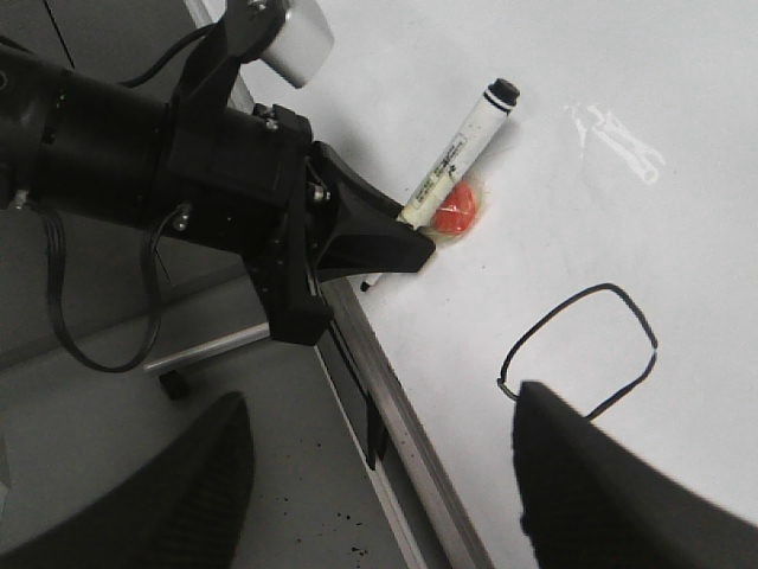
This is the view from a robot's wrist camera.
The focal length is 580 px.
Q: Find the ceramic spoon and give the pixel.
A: I can't answer that: there isn't a ceramic spoon in the photo.
